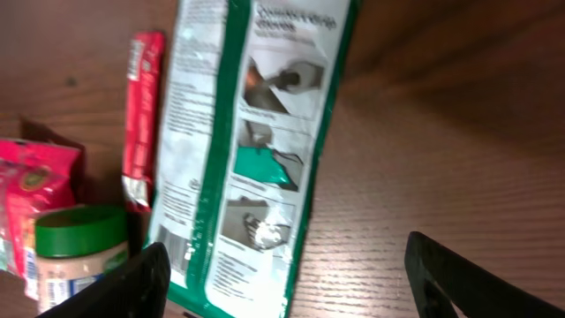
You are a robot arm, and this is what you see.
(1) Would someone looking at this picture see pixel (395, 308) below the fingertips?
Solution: yes
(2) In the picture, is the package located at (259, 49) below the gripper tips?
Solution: no
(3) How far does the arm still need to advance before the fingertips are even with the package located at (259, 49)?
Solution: 12.9 cm
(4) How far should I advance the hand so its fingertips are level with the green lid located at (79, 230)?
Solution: 10.0 cm
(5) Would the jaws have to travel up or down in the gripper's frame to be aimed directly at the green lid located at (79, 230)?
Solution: down
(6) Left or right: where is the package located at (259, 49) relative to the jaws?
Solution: left
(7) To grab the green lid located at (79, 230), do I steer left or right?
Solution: left
